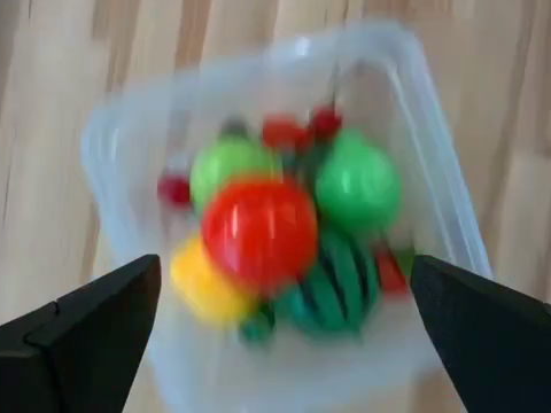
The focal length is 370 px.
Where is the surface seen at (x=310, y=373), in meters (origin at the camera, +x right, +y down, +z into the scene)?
(0.023, 0.109, 0.243)

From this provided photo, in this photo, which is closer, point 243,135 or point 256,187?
point 256,187

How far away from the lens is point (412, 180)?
25.3 cm

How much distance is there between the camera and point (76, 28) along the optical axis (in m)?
0.227

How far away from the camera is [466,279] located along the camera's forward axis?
0.293 ft

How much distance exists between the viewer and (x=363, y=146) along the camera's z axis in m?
0.211

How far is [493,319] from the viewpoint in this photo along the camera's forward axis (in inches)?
3.04

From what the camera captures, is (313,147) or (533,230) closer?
(313,147)

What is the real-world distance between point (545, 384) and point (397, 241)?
188 mm

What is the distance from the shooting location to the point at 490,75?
261mm

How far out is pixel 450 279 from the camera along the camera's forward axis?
0.298 feet

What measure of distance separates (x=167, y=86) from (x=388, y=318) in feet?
0.687

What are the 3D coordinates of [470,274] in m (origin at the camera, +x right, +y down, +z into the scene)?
(0.048, 0.017, 0.093)

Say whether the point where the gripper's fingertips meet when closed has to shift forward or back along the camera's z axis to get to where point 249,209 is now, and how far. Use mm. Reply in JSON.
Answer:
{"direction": "forward", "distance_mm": 62}

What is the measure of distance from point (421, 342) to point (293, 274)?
128 millimetres

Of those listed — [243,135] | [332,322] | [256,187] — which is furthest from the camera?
[243,135]

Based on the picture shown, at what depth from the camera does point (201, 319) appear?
0.767 ft

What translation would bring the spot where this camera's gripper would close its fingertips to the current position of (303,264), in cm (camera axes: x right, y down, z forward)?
(0.8, 0.8, 7.4)

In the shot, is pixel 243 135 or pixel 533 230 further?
pixel 533 230

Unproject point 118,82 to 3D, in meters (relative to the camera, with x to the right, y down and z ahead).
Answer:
(-0.099, -0.078, 0.230)

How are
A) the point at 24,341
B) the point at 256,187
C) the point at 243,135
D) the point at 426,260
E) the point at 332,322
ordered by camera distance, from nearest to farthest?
the point at 24,341
the point at 426,260
the point at 256,187
the point at 332,322
the point at 243,135

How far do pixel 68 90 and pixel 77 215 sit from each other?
0.078m

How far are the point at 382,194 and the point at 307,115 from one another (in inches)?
3.14

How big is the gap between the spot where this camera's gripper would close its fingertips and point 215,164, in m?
0.099

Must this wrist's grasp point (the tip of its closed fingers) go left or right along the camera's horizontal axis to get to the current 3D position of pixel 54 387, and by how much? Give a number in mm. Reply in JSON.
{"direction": "left", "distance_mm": 41}

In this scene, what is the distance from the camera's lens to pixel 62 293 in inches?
8.81

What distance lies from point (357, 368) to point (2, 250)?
23.8 cm
